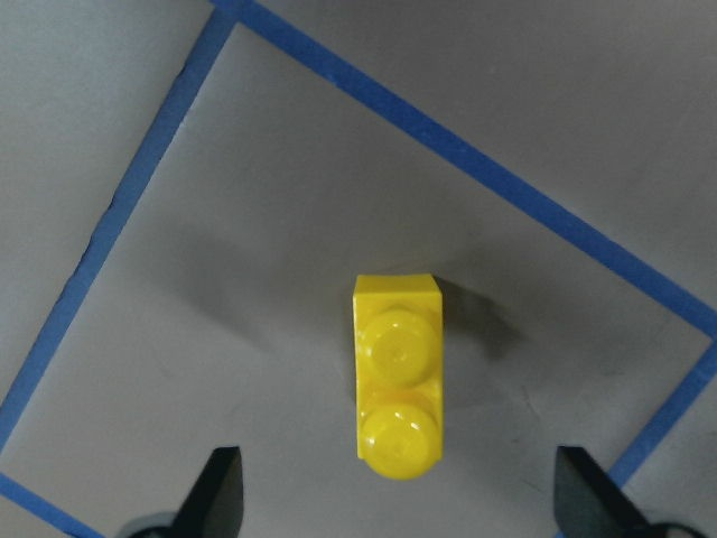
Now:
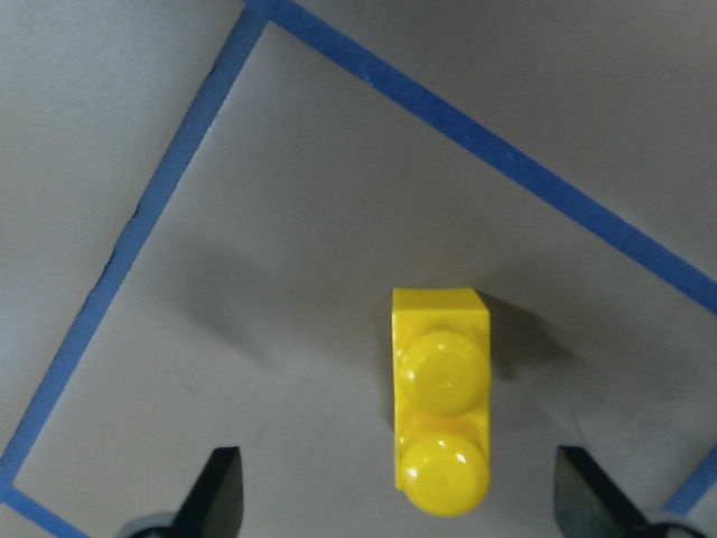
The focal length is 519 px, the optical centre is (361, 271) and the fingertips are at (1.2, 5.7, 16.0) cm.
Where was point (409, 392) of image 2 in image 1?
[368, 367]
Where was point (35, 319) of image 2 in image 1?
[14, 307]
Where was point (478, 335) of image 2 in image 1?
[432, 315]
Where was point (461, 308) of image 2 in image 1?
[416, 291]
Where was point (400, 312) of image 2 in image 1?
[361, 295]
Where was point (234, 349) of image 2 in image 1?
[210, 331]
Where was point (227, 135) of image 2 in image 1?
[199, 130]
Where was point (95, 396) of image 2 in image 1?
[74, 380]
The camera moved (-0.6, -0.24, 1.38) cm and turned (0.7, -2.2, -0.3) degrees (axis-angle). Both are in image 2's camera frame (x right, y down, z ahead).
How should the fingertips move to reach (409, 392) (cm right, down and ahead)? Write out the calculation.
Match in image 1: (368, 367)
Lens distortion: small
Corrected for the turn = (368, 367) rotated by (-0.7, 2.2, 0.3) degrees = (387, 374)
Parallax in x = 387 − 409 = -22 px
Pixels from centre = 387 − 361 = 26 px
Depth = (focal length × move right − pixels from centre × move ahead) / parallax = (519 × (-0.6) − 26 × 1.38) / (-22) = (-311.4 − 35.88) / (-22) = -347.28 / (-22) = 15.8 cm
Right of the camera = (x − centre x) × depth / focal length = (409 − 361) × 15.8 / 519 = 1.5 cm
Down from the camera = (y − centre y) × depth / focal length = (392 − 271) × 15.8 / 519 = 3.7 cm
From the fingertips = (right, down, depth) − fingertips = (1.5, 3.7, 15.8) − (1.2, 5.7, 16.0) = (0.3, -2.0, -0.2) cm
Would the fingertips close on that exact spot? no
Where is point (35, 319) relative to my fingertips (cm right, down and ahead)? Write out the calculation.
Match in image 1: (14, 307)
Lens distortion: small
Corrected for the turn = (14, 307) rotated by (-0.7, 2.2, 0.3) degrees = (42, 311)
Parallax in y = 311 − 319 = -8 px, too small to triangulate
Estimated depth ≈ 21.4 cm
Right of the camera = (x − centre x) × depth / focal length = (35 − 361) × 21.4 / 519 = -13.4 cm
Down from the camera = (y − centre y) × depth / focal length = (319 − 271) × 21.4 / 519 = 2.0 cm
From the fingertips = (right, down, depth) − fingertips = (-13.4, 2.0, 21.4) − (1.2, 5.7, 16.0) = (-14.6, -3.7, 5.4) cm
Would the fingertips close on that exact spot? no
